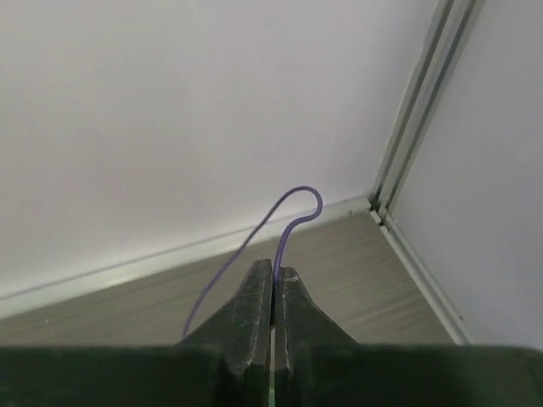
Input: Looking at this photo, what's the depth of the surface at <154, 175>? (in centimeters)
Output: 47.8 centimeters, roughly.
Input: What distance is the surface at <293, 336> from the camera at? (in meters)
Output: Roughly 0.085 meters from the viewpoint.
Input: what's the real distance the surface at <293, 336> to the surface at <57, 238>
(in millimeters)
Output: Just about 472 millimeters.
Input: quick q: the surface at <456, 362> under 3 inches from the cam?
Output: Yes
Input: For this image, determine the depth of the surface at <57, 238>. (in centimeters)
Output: Close to 49.1 centimeters.
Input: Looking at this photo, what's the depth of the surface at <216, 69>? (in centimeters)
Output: 41.0 centimeters from the camera.
